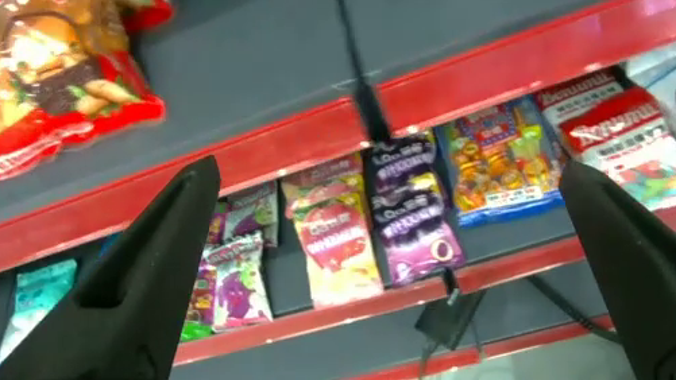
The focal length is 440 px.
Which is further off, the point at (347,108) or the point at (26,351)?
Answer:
the point at (347,108)
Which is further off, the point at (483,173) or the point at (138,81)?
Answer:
the point at (483,173)
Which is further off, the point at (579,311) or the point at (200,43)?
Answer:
the point at (579,311)
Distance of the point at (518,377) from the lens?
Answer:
91.8 cm
